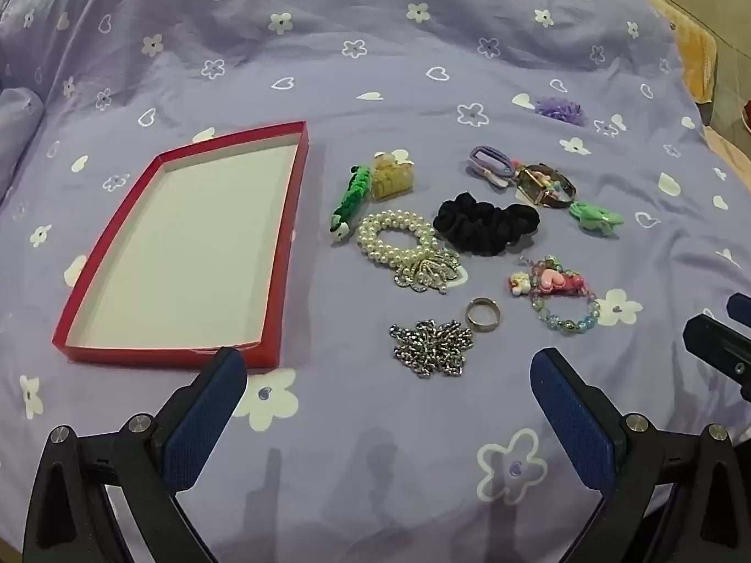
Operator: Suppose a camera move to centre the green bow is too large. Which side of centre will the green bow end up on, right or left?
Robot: left
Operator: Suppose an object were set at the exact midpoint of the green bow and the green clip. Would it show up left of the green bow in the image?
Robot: yes
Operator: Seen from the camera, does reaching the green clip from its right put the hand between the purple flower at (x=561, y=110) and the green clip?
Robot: yes
